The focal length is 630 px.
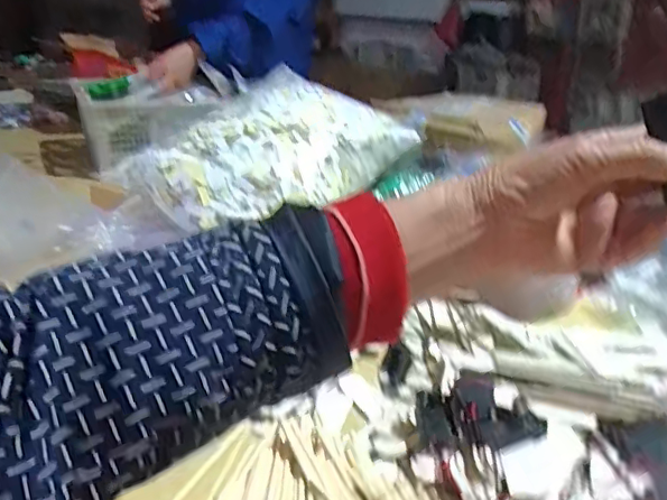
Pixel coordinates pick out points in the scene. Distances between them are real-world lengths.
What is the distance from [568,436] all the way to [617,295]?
1.253 feet

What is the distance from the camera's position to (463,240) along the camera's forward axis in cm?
33.3

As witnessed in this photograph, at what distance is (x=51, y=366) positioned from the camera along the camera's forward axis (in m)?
0.25

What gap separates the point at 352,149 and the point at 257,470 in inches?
17.61

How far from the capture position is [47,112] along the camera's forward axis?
5.172 ft

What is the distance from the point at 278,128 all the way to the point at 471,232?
0.49 m

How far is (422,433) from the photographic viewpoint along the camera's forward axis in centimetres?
51.6

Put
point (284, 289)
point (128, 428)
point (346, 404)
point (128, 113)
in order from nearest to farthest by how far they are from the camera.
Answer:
point (128, 428), point (284, 289), point (346, 404), point (128, 113)

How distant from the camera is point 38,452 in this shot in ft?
0.78

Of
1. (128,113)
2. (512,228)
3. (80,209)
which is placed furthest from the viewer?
(128,113)

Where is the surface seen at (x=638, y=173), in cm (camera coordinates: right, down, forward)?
(15.6, -3.9, 32.2)

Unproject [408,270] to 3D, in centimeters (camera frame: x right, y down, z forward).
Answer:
(3.9, 1.1, 33.1)

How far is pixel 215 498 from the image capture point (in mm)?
483

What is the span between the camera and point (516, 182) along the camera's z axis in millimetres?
328

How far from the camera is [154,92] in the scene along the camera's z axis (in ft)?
4.37

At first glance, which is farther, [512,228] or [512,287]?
[512,287]

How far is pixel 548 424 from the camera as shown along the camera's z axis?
0.50 m

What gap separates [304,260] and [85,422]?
0.394ft

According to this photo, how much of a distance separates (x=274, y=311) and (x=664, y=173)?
210 millimetres

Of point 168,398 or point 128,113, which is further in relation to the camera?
point 128,113

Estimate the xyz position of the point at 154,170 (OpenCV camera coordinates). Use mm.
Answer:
(-211, -93, 741)

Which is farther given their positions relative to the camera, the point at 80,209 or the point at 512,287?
the point at 512,287

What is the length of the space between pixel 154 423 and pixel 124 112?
101.9cm
